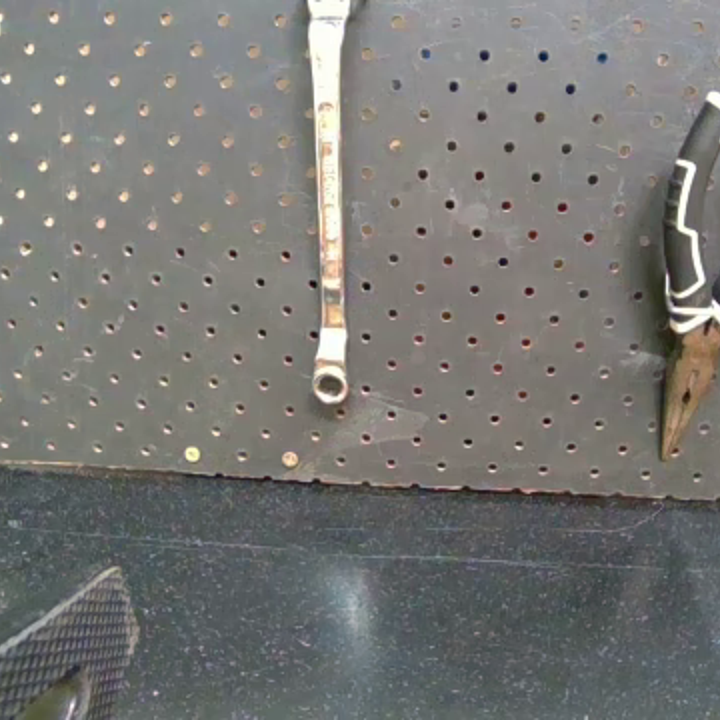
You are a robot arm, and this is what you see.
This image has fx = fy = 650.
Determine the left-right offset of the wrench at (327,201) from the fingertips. 61 millimeters to the left.
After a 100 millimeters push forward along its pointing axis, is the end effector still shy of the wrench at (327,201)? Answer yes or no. Yes.
